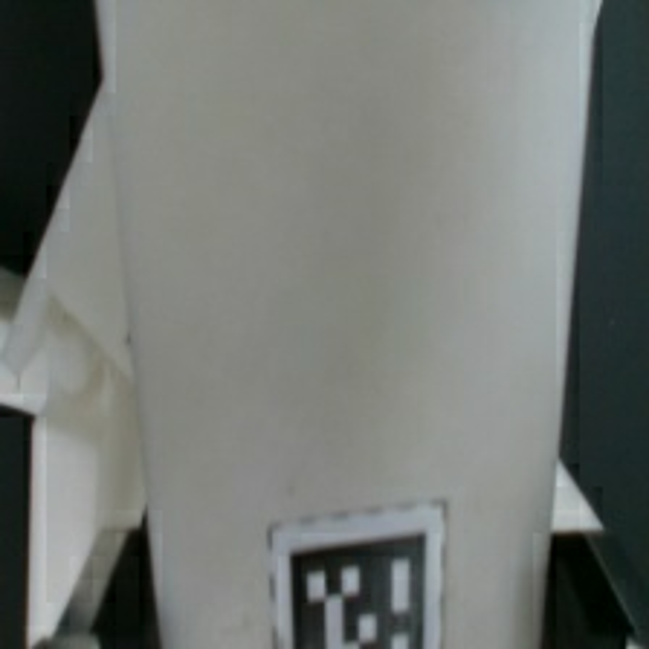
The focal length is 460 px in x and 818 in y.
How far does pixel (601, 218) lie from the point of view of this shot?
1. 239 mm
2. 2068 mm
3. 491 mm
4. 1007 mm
1.
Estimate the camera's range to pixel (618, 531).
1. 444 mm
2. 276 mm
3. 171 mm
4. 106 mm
2.
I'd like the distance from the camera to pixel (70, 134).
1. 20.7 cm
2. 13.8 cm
1.
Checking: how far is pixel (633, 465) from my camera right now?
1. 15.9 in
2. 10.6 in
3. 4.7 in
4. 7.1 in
2.
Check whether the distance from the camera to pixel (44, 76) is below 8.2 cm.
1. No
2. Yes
1.
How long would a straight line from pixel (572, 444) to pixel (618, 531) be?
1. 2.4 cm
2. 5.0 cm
2.
